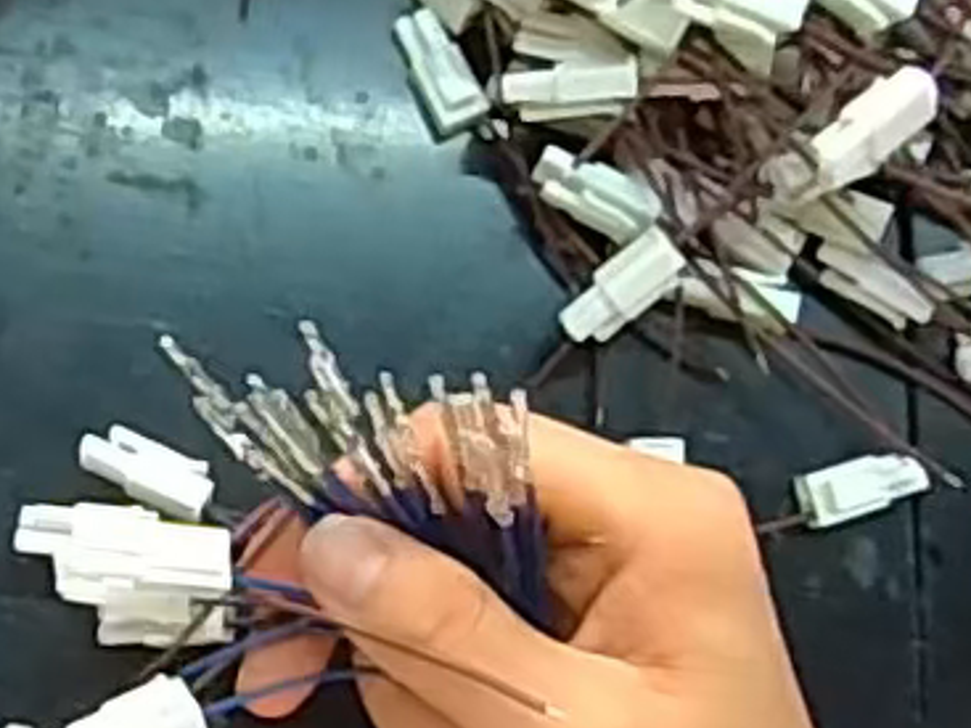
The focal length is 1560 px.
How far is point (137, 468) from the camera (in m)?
0.280
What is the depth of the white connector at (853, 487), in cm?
31.1
